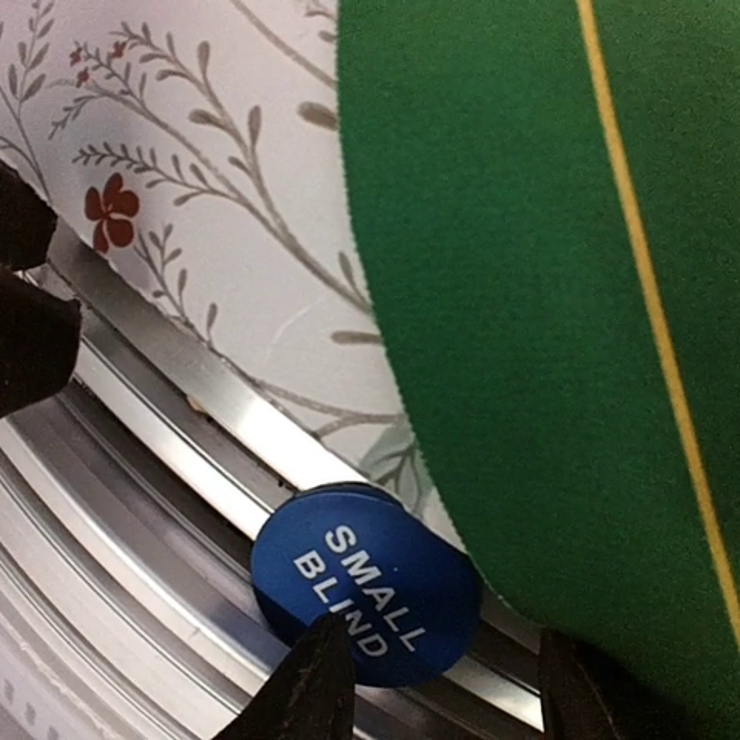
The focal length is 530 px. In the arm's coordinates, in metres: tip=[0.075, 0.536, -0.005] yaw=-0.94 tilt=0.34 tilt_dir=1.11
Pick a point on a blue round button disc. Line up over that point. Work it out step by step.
Blue round button disc: pixel (343, 551)
Going straight down, the gripper lands at: (449, 630)
Gap right in the picture ≈ -0.021 m
Gap up in the picture ≈ 0.017 m
Picture right, in the arm's axes = (cos(yaw), sin(yaw)) = (cos(-0.94), sin(-0.94)) = (0.590, -0.808)
Picture up, in the arm's axes = (-sin(yaw), cos(yaw)) = (0.808, 0.590)
Move = gap right * picture right + gap up * picture up = -0.021 * (0.590, -0.808) + 0.017 * (0.808, 0.590) = (0.001, 0.027) m
Target = tip + move = (0.075, 0.536) + (0.001, 0.027) = (0.076, 0.563) m
Length of the move = sqrt(0.001^2 + 0.027^2) = 0.027 m
Already lined up (within 0.02 m)? 0.027 >= 0.02, so no
